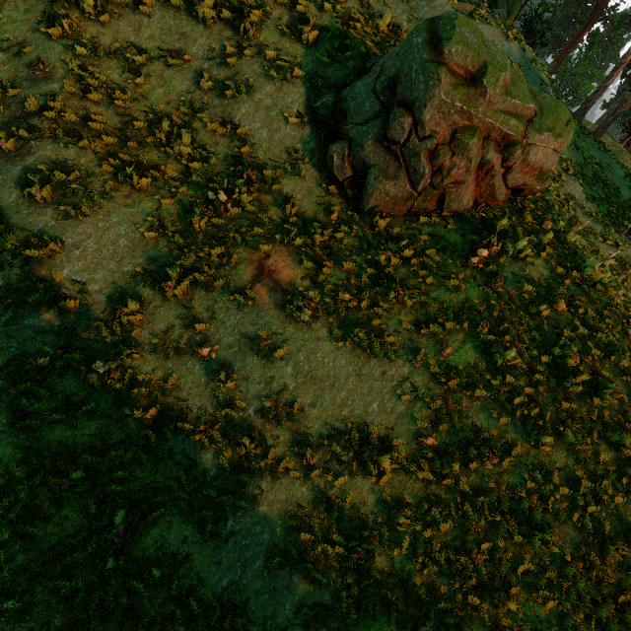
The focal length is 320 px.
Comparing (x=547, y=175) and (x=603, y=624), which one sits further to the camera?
(x=547, y=175)

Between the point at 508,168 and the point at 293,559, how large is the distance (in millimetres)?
9986

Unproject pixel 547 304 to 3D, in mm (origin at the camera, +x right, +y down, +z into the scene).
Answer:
(5778, -282, 7852)

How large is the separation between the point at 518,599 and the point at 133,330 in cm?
939

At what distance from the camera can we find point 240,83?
7.97 m

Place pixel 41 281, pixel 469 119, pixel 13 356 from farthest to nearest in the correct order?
pixel 469 119
pixel 41 281
pixel 13 356

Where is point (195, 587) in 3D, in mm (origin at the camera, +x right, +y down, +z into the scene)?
(-2179, 4940, 5738)

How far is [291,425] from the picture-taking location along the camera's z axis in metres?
6.56

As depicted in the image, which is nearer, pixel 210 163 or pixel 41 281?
pixel 41 281

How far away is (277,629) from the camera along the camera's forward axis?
19.3 ft

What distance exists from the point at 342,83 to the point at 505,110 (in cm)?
426

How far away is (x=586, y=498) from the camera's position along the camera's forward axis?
21.8 feet

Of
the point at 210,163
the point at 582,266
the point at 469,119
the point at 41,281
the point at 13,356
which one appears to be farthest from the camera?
the point at 582,266

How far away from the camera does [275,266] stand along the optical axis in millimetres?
7062

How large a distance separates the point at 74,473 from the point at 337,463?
4.72 meters

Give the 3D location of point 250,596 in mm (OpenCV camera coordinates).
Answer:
(-1219, 5315, 5957)

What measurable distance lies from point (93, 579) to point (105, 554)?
0.44 metres

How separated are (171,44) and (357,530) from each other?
12.0 meters

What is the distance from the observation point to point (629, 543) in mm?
6535

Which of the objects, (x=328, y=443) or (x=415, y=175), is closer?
(x=328, y=443)

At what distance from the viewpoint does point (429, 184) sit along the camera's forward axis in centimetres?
764

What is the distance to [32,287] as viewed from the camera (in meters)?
5.98

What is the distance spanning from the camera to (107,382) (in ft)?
19.8
